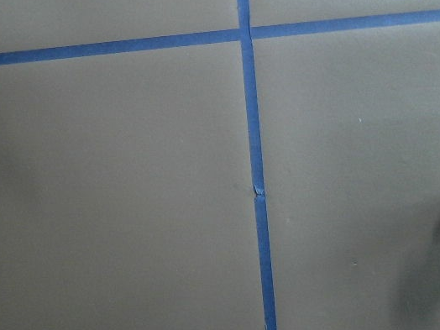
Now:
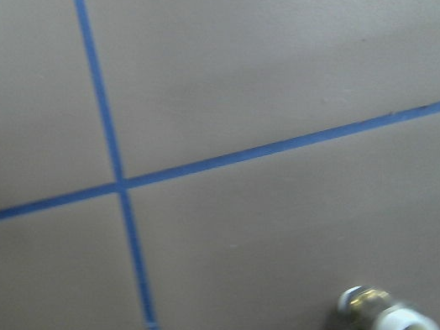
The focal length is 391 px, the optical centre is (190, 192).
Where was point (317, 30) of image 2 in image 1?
out of view
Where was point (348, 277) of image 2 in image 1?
out of view
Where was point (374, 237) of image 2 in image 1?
out of view
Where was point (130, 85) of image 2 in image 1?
out of view
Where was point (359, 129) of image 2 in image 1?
out of view
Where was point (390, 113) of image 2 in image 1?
out of view
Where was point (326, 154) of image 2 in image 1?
out of view
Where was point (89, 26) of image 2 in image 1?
out of view
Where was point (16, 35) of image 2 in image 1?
out of view
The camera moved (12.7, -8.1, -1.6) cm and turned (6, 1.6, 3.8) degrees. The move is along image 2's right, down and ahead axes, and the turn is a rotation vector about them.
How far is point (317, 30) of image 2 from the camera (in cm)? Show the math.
In image 1: out of view, so can't triangulate
Depth ≈ 36.8 cm
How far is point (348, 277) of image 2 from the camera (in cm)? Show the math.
In image 1: out of view, so can't triangulate
Depth ≈ 35.8 cm
